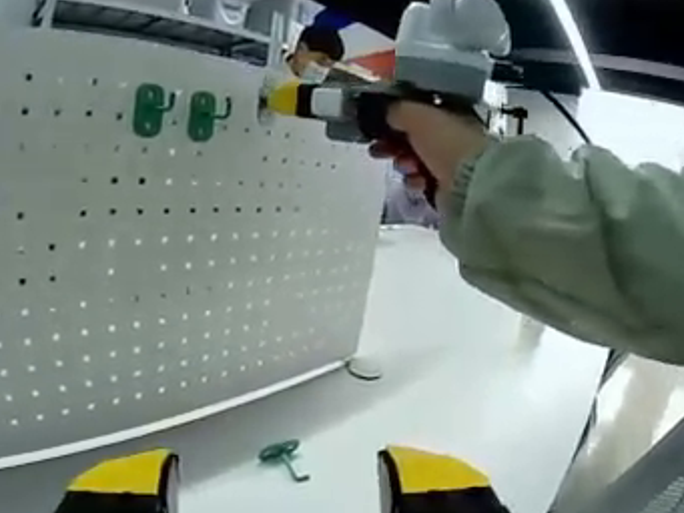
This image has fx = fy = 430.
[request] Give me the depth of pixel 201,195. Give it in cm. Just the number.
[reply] 36.1
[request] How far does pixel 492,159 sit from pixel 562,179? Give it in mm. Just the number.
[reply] 45
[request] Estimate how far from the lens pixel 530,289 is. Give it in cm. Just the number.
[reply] 24.5
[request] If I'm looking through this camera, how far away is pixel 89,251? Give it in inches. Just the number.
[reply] 11.5
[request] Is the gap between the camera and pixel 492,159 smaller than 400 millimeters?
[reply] yes
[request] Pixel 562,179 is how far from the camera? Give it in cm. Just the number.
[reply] 22.6
